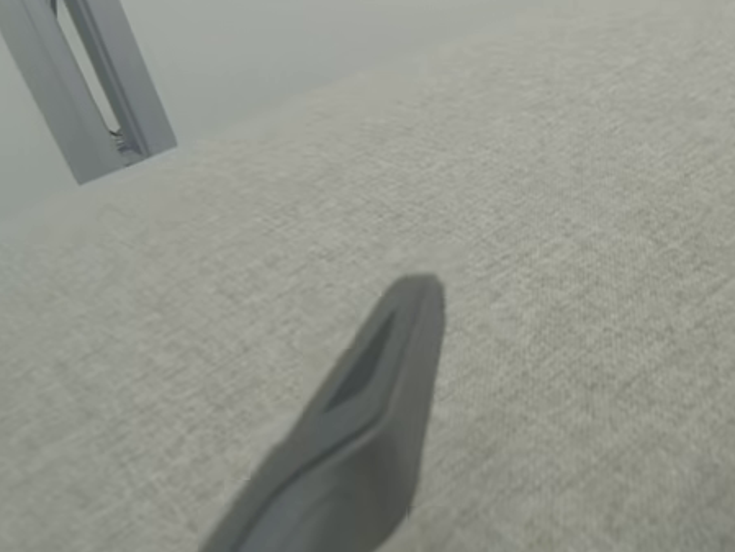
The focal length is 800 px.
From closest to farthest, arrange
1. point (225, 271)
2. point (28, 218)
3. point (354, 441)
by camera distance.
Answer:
point (354, 441) < point (225, 271) < point (28, 218)

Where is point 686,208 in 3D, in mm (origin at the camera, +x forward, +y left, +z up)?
(161, -66, 14)

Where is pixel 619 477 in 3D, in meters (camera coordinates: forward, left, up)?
(0.111, -0.035, -0.029)

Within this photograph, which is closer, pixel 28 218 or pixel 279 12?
pixel 28 218

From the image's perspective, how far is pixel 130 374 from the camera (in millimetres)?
171

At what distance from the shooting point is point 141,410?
0.16 m

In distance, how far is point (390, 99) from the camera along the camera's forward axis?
0.28m

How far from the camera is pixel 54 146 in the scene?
1.918ft

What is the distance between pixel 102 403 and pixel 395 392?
0.310ft

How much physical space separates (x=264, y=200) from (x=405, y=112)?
0.06 metres

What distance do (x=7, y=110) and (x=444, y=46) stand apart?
13.50 inches

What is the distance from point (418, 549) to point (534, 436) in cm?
2.4

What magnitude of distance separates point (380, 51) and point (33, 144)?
253 mm

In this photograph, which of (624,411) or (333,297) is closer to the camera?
(624,411)

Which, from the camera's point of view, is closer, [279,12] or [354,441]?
[354,441]

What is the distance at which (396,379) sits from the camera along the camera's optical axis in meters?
0.09

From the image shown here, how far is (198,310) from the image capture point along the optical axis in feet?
0.60

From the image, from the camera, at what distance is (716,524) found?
10.0cm

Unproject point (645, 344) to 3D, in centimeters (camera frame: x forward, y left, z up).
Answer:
(13.1, -4.6, -1.2)

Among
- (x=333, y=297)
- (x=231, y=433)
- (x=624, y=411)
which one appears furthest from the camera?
(x=333, y=297)

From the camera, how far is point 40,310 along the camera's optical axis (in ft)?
0.68

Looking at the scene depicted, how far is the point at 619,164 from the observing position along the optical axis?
0.18 meters

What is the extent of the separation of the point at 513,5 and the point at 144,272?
0.59 metres
